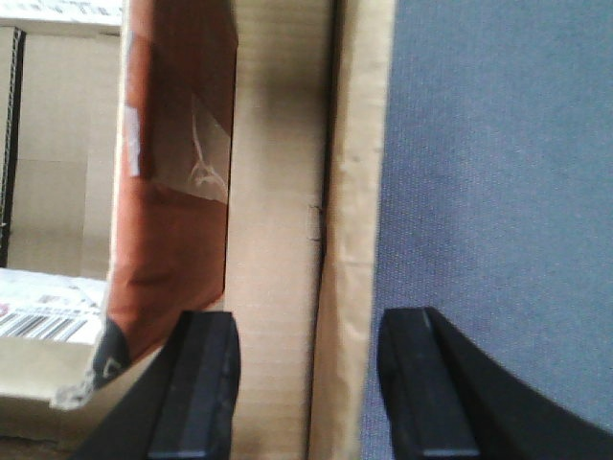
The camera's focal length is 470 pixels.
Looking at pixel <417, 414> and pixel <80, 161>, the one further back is pixel <80, 161>.
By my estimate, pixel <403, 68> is 27.2 centimeters from the camera.
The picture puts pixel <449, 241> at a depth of 27.4 centimeters.
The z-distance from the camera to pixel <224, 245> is 26.1 centimeters.
